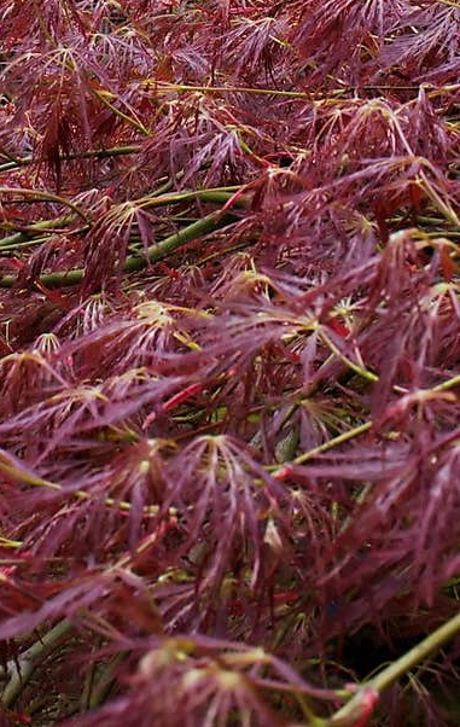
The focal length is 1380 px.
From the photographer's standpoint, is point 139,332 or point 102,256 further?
point 102,256

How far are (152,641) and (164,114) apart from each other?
1.09 metres

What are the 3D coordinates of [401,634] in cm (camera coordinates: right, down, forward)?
(20, 31, 166)

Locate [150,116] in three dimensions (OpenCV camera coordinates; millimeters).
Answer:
(-124, -384, 2116)

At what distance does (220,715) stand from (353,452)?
343mm

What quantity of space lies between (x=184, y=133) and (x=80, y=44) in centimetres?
25

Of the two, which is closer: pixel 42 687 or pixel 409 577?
pixel 409 577

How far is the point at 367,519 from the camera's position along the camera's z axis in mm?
1160

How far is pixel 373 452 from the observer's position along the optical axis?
1261mm

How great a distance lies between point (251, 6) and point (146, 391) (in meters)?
1.19

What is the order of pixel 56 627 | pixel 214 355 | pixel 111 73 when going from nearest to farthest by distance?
pixel 214 355, pixel 56 627, pixel 111 73

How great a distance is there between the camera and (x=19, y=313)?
2.02 m

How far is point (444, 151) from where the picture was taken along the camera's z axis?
5.66 ft

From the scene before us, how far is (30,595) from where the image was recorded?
124 centimetres

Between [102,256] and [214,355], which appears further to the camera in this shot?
[102,256]

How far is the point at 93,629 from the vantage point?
126 centimetres

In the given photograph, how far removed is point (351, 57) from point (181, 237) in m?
0.36

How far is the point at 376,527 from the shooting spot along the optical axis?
1182mm

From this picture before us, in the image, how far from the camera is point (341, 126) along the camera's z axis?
67.3 inches

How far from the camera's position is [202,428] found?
164 centimetres

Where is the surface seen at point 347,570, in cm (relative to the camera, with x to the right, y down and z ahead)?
(11, 19, 135)

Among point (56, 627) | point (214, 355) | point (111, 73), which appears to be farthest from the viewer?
point (111, 73)

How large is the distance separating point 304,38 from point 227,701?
3.75ft
